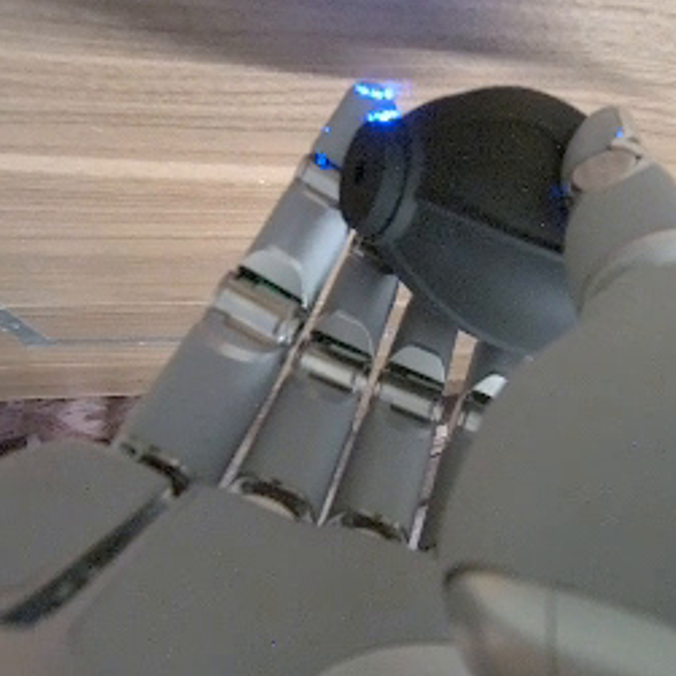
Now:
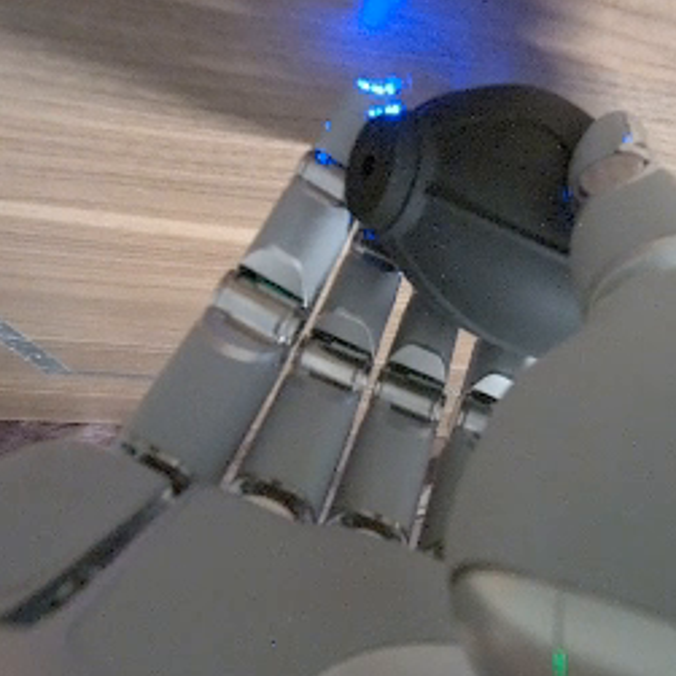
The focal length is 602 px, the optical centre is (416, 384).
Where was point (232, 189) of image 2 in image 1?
[188, 120]
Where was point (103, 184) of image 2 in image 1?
[57, 124]
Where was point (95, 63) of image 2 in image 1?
out of view
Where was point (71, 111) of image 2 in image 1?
[14, 43]
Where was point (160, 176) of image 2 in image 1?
[113, 110]
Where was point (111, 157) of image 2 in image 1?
[62, 93]
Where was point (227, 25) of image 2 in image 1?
out of view
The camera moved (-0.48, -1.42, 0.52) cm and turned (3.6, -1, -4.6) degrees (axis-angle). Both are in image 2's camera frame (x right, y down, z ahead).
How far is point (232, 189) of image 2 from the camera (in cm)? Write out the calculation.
In image 1: (188, 120)
Lens distortion: small, but non-square pixels can throw off triangulation
Depth by eye ≈ 20.1 cm
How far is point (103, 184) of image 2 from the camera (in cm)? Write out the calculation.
In image 1: (57, 124)
Lens distortion: small, but non-square pixels can throw off triangulation
Depth by eye ≈ 19.9 cm
